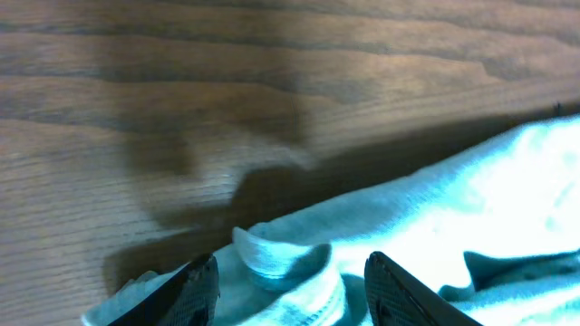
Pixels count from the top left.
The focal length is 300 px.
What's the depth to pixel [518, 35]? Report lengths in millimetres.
Looks like 145 mm.
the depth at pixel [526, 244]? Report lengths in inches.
Roughly 5.6 in from the viewpoint.
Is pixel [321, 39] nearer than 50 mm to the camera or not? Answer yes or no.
No.
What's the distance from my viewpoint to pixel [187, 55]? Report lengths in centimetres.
Roughly 11.4 cm from the viewpoint.
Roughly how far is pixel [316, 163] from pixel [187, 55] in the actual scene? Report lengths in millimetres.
I get 71 mm.
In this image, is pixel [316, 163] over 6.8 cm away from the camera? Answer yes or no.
Yes.
